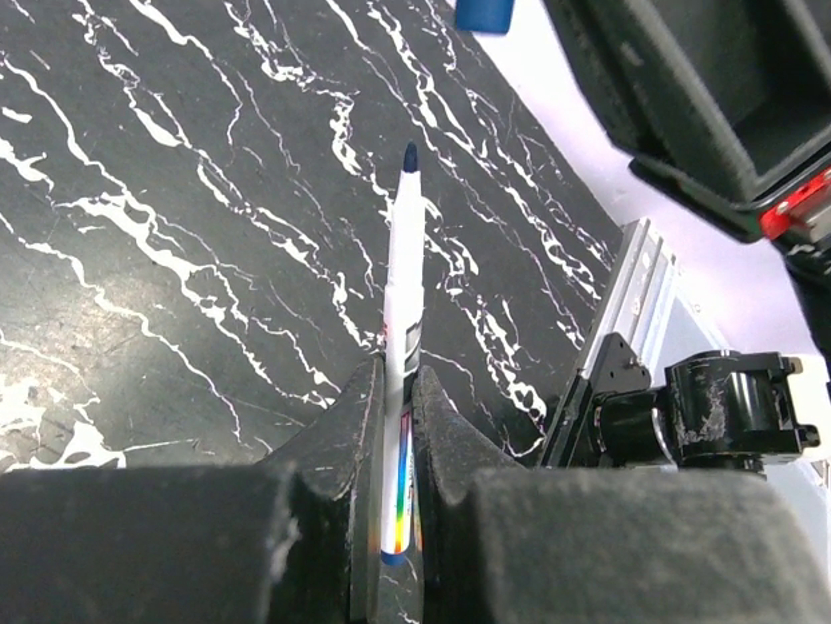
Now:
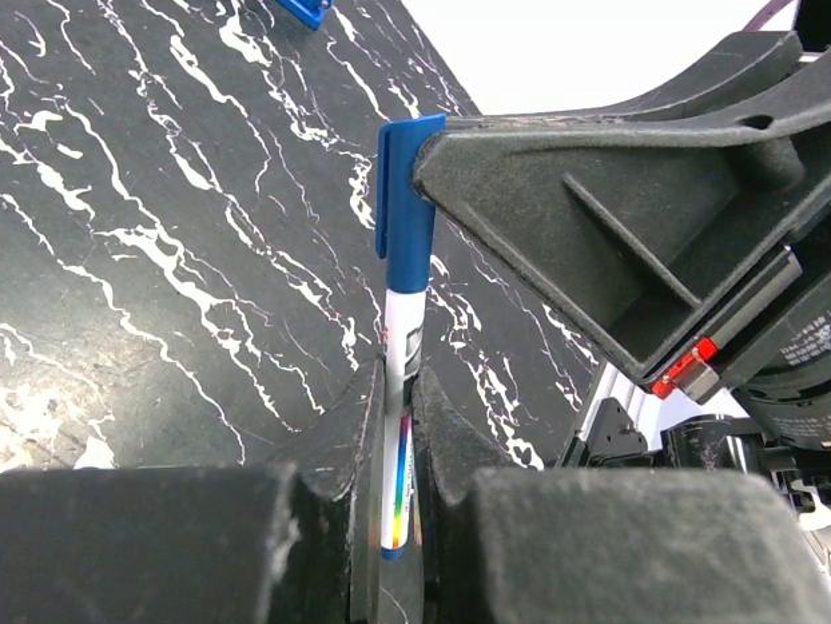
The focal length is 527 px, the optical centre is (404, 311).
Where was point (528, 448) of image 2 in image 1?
[530, 391]
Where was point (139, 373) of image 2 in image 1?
[121, 351]
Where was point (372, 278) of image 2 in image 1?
[360, 228]
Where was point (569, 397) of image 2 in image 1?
[571, 336]
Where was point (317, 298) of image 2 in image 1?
[303, 255]
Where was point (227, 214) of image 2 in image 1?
[200, 172]
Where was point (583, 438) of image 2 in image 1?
[585, 376]
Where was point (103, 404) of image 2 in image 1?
[86, 386]
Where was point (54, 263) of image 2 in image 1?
[15, 242]
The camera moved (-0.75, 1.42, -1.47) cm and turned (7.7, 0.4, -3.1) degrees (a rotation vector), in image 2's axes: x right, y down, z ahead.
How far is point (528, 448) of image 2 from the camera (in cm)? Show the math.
Match in image 1: (530, 391)
Lens distortion: small
Without the rotation = (530, 391) rotated by (-7.7, -0.4, 3.1) degrees = (523, 472)
Shift in y = 472 - 448 = 24 px
Pixels from centre = 472 - 311 = 161 px
Depth = (focal length · move down - pixels from centre · move ahead) / shift = (527 · 1.42 - 161 · (-1.47)) / 24 = (748.34 - (-236.67)) / 24 = 985.01 / 24 = 41.0 cm
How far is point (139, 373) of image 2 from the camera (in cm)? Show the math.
Match in image 1: (121, 351)
Lens distortion: small
Without the rotation = (121, 351) rotated by (-7.7, -0.4, 3.1) degrees = (107, 408)
Shift in y = 408 - 373 = 35 px
Pixels from centre = 408 - 311 = 97 px
Depth = (focal length · move down - pixels from centre · move ahead) / shift = (527 · 1.42 - 97 · (-1.47)) / 35 = (748.34 - (-142.59)) / 35 = 890.93 / 35 = 25.5 cm
